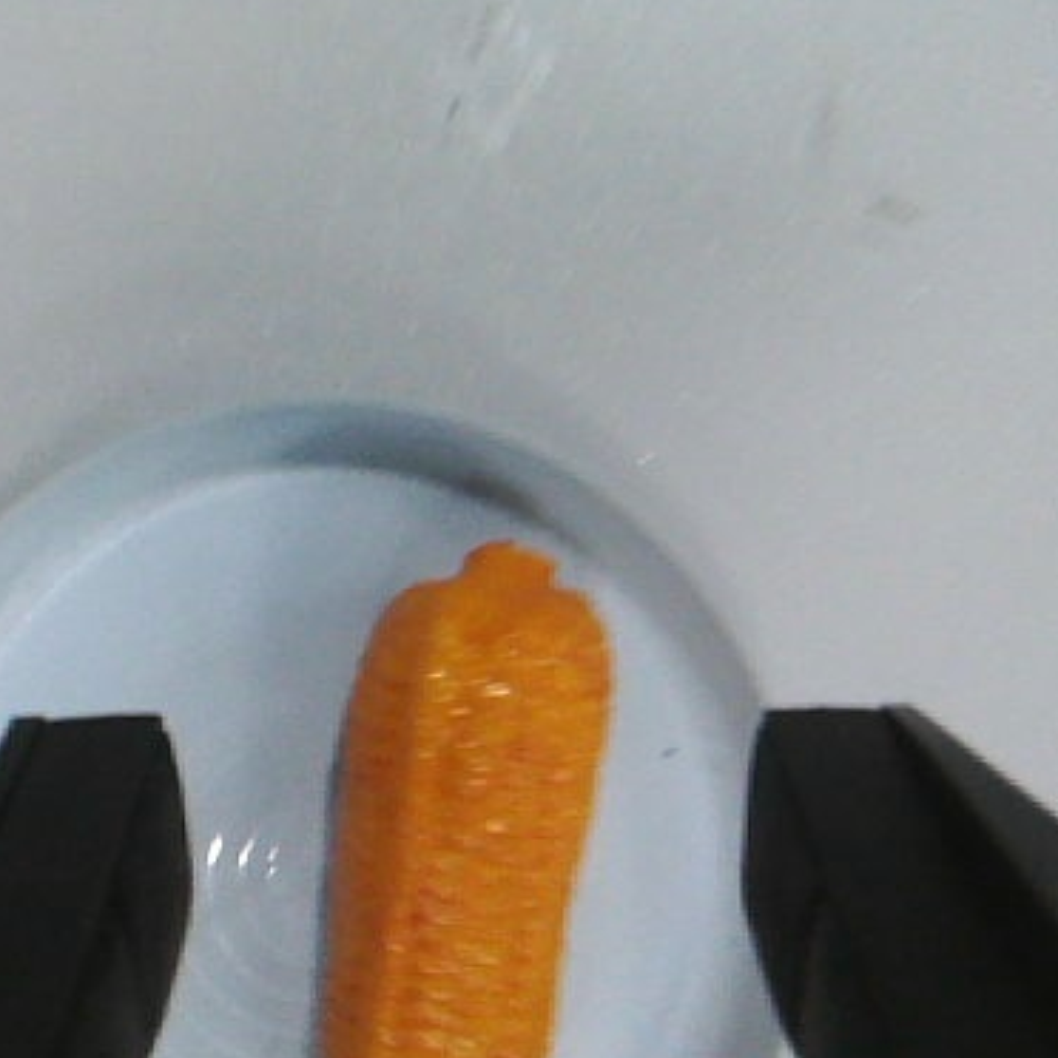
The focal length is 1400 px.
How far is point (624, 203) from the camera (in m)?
0.282
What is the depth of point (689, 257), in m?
0.282
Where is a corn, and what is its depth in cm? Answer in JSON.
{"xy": [482, 695], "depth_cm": 23.0}
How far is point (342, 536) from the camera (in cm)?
27.4
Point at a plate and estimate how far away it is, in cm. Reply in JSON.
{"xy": [197, 575], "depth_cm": 27.3}
